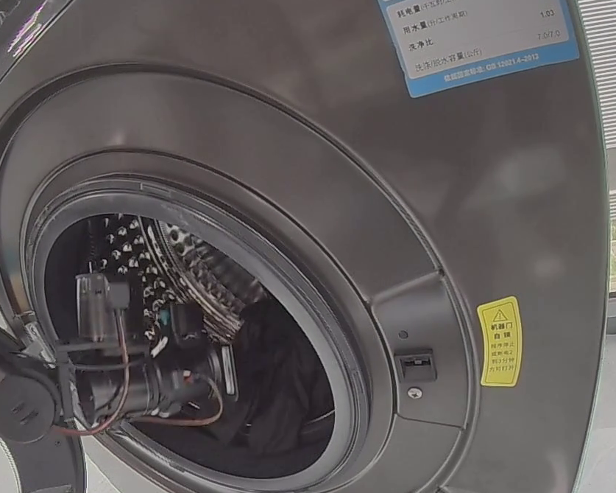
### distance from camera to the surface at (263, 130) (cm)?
Approximately 17.4 centimetres.

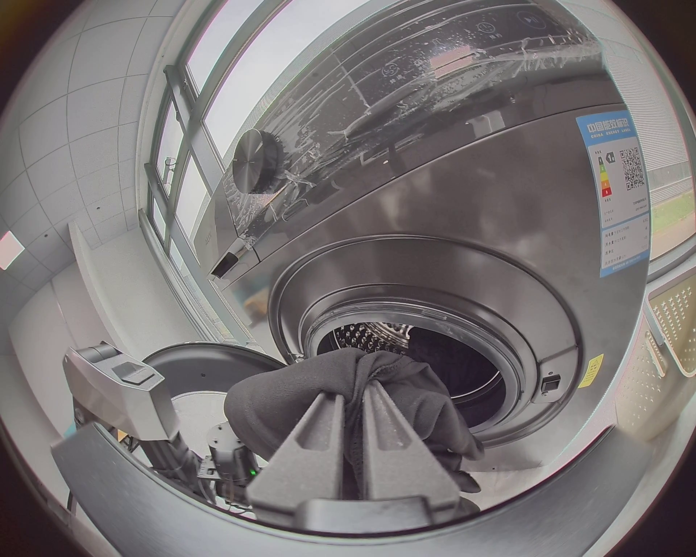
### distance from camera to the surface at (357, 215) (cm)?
Approximately 13.7 centimetres.

